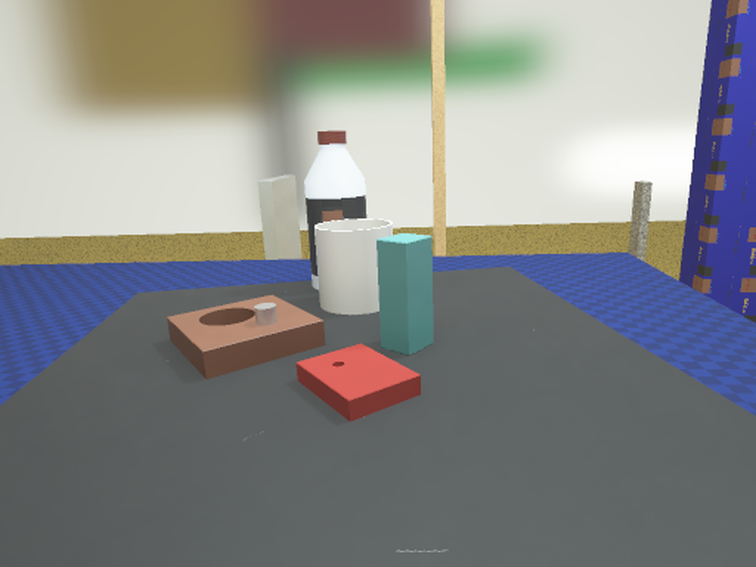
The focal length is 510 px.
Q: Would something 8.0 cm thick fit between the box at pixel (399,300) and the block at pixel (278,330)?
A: no
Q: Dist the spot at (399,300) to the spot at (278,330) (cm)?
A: 9.1 cm
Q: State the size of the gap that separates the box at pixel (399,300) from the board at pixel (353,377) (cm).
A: 2.5 cm
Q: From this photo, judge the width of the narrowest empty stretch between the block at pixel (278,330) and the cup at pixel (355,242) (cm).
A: 4.3 cm
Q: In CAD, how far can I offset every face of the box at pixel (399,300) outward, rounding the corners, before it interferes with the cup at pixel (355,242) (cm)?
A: 6.8 cm
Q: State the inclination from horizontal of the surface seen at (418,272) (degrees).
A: 90°
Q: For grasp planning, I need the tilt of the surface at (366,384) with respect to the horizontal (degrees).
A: 1°
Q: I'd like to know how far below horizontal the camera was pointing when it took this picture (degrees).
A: 15°
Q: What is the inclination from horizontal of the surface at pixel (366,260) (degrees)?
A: 90°
